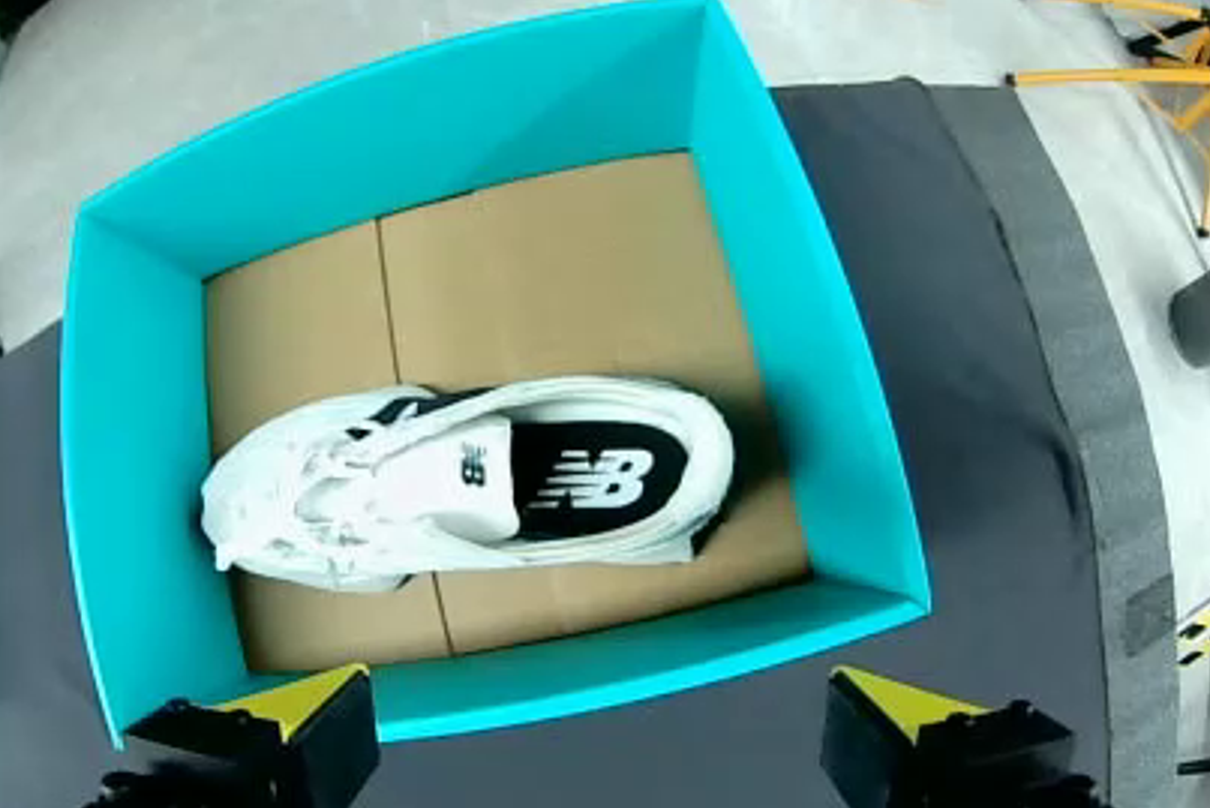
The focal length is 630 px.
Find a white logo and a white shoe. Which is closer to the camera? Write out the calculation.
White logo: pixel (605, 482), depth ~ 30.6 cm
White shoe: pixel (358, 491), depth ~ 27.1 cm
Comparison: 27.1 < 30.6
Closer to the camera: white shoe
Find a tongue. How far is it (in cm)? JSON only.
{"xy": [451, 482], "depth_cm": 26.3}
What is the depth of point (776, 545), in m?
0.34
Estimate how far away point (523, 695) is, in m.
0.22
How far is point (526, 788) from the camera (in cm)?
33.7
